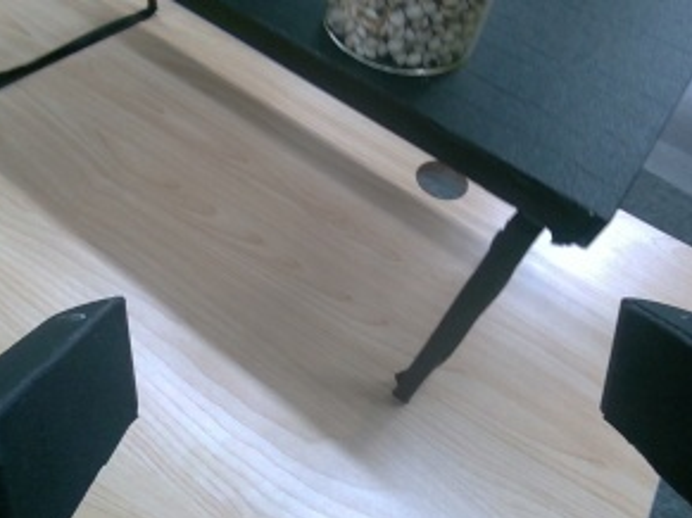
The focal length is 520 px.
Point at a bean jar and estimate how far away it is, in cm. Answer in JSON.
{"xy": [407, 36], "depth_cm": 20.3}
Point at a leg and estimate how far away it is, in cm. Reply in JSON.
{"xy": [512, 243], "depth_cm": 21.5}
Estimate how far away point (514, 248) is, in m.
0.216
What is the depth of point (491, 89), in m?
0.216
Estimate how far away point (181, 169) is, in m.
0.496
